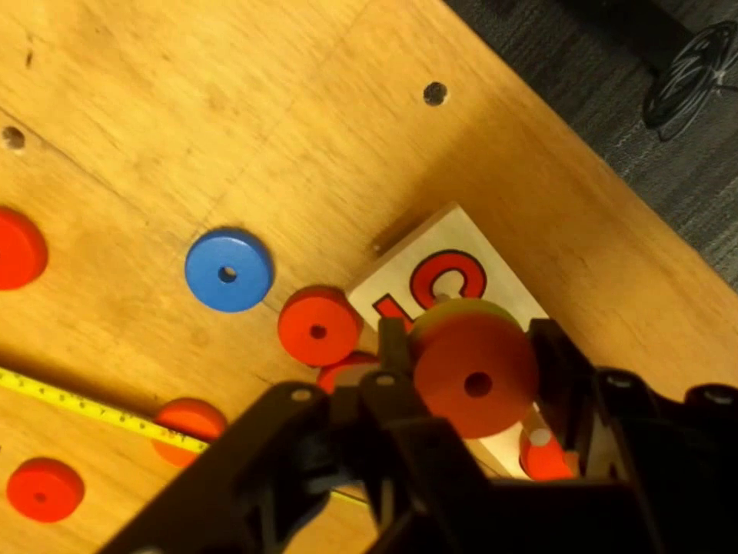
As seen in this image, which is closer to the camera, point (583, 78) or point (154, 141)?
point (154, 141)

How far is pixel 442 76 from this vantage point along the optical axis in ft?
0.713

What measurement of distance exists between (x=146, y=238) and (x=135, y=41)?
3.13 inches

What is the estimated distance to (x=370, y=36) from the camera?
21.3cm

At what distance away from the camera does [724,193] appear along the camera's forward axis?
1.111 metres

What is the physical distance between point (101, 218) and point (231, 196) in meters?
0.059

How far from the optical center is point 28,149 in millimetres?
233

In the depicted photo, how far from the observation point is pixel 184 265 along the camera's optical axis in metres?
0.252

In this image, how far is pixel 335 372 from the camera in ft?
0.849

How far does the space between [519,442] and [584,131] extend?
943 mm

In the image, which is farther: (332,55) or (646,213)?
(646,213)

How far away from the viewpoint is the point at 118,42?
21.6cm

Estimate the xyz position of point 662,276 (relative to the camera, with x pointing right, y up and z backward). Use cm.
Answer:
(12.8, 0.0, -24.8)

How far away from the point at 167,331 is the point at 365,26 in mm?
161

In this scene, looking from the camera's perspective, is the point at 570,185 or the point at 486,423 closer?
the point at 486,423

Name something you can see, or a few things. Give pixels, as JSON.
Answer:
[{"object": "orange ring", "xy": [477, 377]}]

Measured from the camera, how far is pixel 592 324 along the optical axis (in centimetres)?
25.8

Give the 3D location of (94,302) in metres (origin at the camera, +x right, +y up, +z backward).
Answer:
(-0.126, -0.012, -0.260)
